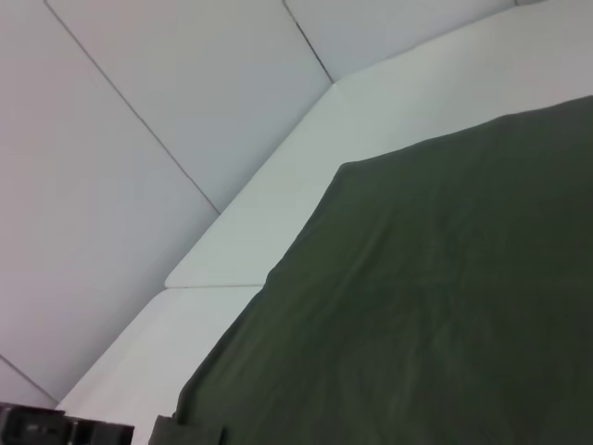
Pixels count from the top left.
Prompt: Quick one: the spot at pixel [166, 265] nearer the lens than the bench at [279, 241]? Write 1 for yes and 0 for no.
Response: 0

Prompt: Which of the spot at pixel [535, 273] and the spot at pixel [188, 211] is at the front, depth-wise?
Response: spot at pixel [535, 273]

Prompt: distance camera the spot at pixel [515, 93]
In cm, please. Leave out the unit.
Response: 65.9

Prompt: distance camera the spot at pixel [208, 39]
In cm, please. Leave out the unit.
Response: 96.5

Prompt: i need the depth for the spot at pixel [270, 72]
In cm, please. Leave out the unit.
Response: 105.2

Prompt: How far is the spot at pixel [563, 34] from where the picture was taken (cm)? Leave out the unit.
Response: 70.4

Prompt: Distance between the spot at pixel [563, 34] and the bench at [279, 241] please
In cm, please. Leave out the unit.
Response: 44.0

